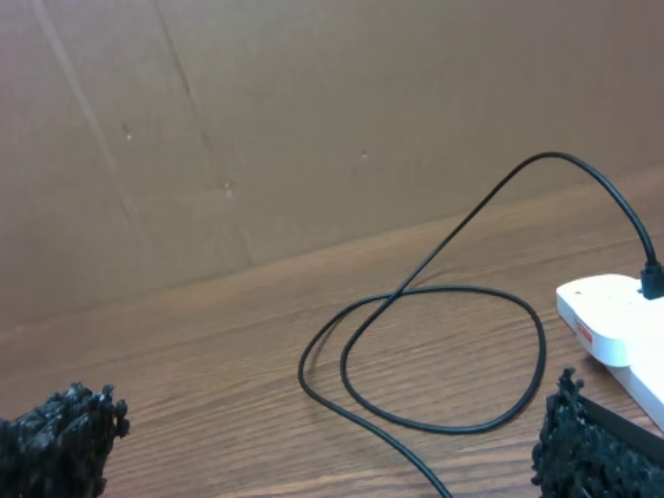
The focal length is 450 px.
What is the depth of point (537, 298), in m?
0.407
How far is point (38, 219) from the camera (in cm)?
63.8
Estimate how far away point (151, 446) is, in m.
0.377
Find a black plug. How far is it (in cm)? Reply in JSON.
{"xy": [656, 278], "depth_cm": 31.3}
